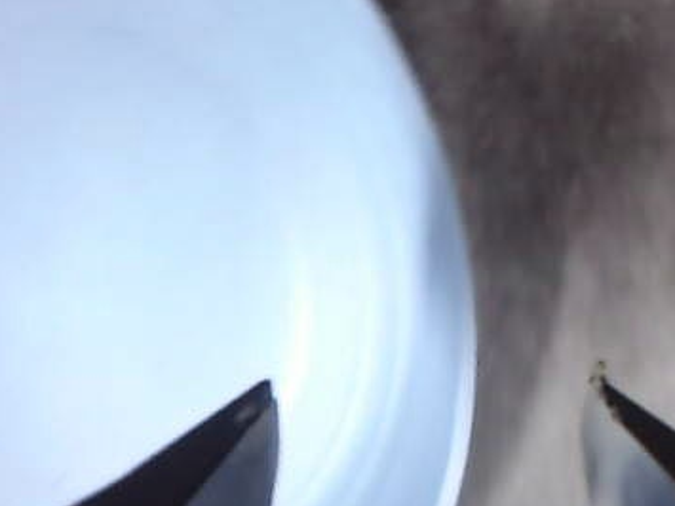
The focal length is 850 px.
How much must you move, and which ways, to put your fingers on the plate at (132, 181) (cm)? left: 6.3, up: 1.8 and forward: 6.7
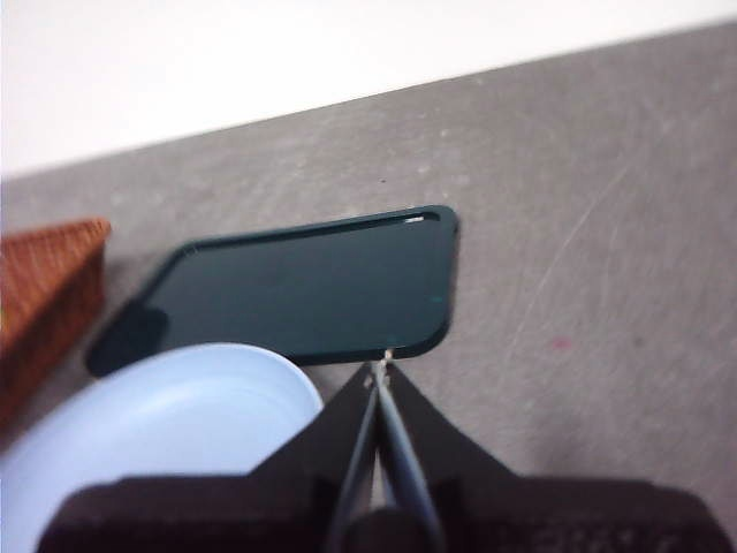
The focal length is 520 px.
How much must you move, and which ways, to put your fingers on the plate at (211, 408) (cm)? left: 9.7, down: 11.0 and forward: 15.0
